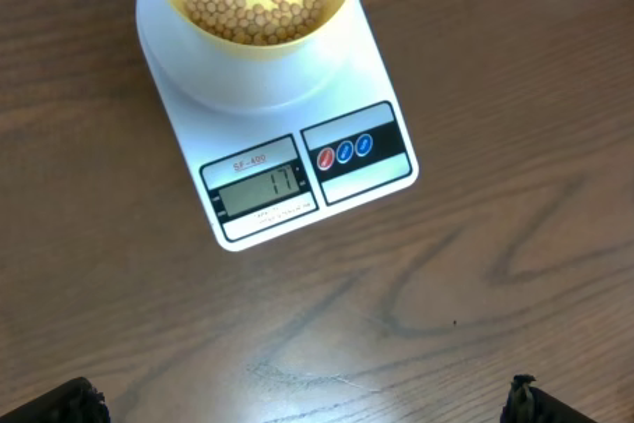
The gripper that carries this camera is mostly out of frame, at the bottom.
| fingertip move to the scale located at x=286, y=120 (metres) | left: 0.01; up: 0.02; forward: 0.24 |
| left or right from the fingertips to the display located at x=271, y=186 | left |
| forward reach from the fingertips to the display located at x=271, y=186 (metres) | 0.23 |
